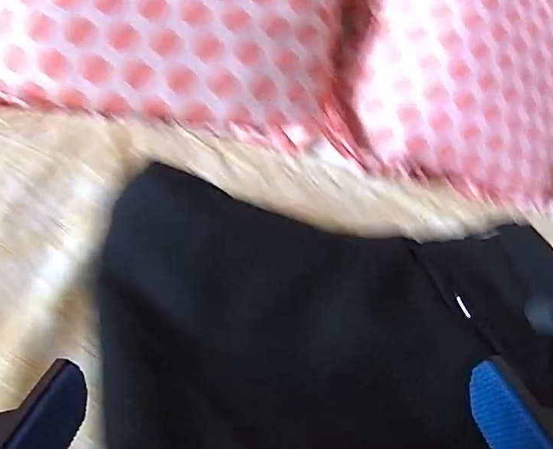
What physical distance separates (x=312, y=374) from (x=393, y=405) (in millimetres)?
39

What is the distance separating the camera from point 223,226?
0.837ft

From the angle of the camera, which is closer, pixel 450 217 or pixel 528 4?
pixel 450 217

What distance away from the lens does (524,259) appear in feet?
1.047

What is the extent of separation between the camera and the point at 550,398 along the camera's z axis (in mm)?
230

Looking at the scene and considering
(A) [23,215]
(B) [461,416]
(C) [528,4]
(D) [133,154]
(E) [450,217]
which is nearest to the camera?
(B) [461,416]

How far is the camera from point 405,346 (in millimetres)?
213

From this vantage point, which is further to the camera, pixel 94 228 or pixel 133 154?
pixel 133 154

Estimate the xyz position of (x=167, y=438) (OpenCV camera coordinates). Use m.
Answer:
(-0.039, 0.076, 0.151)

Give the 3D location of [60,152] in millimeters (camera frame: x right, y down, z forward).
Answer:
(-173, -58, 343)

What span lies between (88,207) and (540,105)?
1.950ft

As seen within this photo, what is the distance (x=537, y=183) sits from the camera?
2.035 feet

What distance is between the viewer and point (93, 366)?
182 millimetres

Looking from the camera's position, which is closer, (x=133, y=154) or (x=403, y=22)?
(x=133, y=154)

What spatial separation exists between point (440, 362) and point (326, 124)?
367 mm

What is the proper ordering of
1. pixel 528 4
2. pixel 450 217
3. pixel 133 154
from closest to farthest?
1. pixel 133 154
2. pixel 450 217
3. pixel 528 4

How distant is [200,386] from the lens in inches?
7.00

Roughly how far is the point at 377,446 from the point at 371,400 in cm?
2.3

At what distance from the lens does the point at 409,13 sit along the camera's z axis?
20.87 inches

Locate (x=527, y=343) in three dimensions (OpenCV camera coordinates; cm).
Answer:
(15.8, 7.4, 25.7)

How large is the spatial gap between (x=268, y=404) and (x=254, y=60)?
0.383m

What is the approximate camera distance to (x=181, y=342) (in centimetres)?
19.6

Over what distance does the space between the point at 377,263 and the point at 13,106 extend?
1.254 feet
